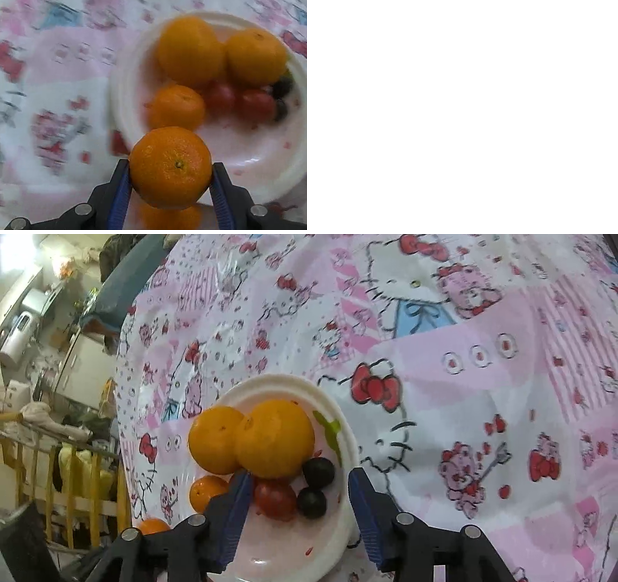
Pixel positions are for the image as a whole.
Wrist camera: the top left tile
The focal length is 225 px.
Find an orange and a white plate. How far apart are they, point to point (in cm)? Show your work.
Orange: pixel (170, 166), depth ≈ 9.9 cm
White plate: pixel (296, 168), depth ≈ 16.9 cm
Offset in the image plane ≈ 11.2 cm
Depth offset = 16.9 − 9.9 = 7.0 cm
Distance = √(offset in the image plane² + depth offset²) = √(11.2² + 7.0²) = 13.2 cm
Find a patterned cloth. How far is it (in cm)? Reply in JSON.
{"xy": [30, 103], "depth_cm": 16.9}
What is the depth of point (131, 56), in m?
0.191
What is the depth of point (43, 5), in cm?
20.4
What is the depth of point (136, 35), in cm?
21.7
